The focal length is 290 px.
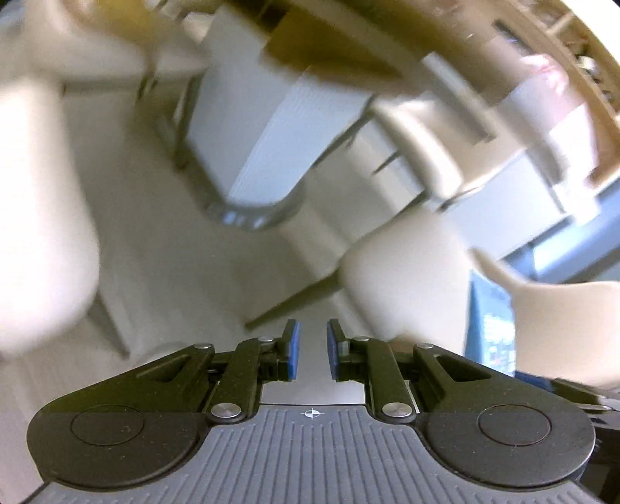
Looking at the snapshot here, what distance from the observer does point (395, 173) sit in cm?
175.9

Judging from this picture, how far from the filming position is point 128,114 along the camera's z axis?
35.29 inches

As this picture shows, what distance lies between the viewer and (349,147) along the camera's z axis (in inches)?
63.27

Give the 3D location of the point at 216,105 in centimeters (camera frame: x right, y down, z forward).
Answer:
(-26.9, -42.9, 72.0)

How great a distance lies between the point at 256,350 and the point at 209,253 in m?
0.816

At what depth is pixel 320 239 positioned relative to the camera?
1.122 meters

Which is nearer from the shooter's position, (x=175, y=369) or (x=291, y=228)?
(x=175, y=369)

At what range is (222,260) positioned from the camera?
2.839 feet

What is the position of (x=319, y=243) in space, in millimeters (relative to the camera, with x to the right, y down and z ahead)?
(32, -45, 1110)

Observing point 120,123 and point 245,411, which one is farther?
point 120,123

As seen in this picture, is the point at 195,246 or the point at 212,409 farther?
the point at 195,246

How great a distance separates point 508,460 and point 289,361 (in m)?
0.075

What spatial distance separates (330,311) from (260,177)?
1.643ft

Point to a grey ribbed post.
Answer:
[271,128]

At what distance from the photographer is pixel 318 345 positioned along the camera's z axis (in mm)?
893

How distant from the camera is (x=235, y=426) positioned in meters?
0.054

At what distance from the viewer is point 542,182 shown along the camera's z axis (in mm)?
1190

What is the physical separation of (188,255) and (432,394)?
2.763 ft
